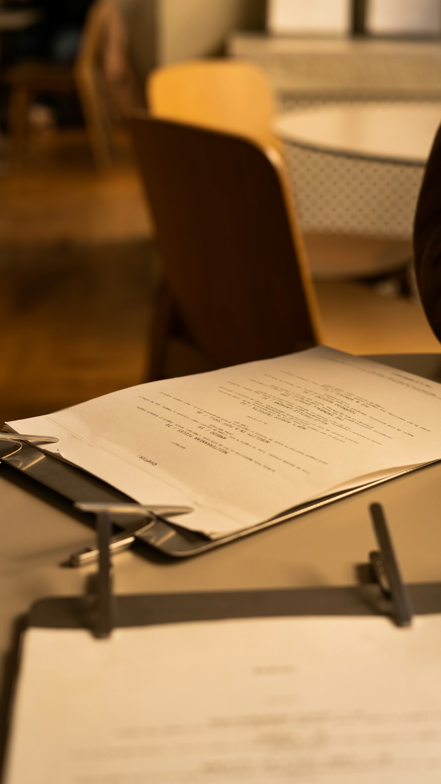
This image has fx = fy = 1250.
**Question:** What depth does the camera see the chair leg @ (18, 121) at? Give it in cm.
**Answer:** Looks like 478.1 centimetres.

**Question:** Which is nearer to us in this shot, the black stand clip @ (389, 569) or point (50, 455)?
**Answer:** The black stand clip @ (389, 569) is closest.

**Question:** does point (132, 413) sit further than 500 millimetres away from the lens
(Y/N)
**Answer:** Y.

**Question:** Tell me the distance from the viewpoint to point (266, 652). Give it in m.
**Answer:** 0.650 metres from the camera.

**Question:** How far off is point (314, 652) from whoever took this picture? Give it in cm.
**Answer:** That's 65.0 centimetres.

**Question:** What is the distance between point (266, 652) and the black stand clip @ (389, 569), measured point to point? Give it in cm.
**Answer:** I'd say 8.2 centimetres.

